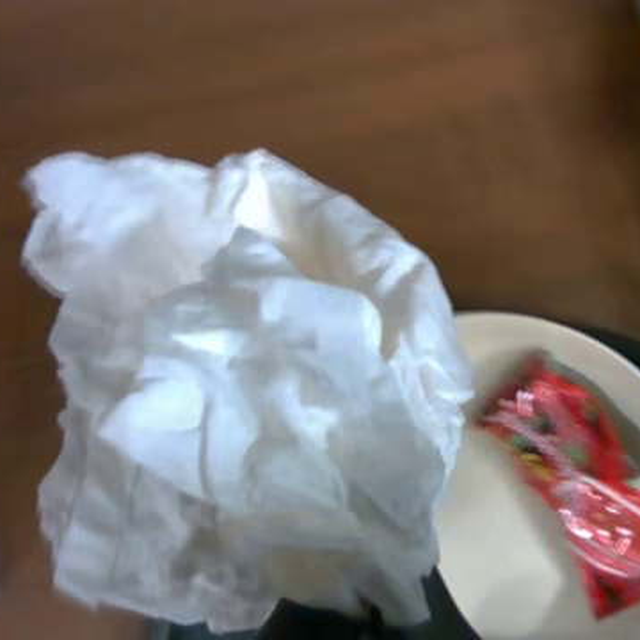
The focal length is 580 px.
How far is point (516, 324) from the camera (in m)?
0.265
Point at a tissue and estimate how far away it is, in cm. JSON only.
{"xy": [255, 340], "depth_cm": 10.2}
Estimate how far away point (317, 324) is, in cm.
9.9
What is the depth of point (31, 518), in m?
0.291
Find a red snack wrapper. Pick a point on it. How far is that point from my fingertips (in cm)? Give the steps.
Where the fingertips would meet: pixel (366, 526), depth ≈ 9.5 cm
Red snack wrapper: pixel (546, 416), depth ≈ 27.8 cm
Ahead = object depth - fingertip depth = 27.8 - 9.5 = 18.3 cm
Right of the fingertips ≈ 8.5 cm
Down from the fingertips ≈ 1.2 cm
Total distance = √(ahead² + right² + down²) = √(18.3² + 8.5² + 1.2²) = 20.2 cm
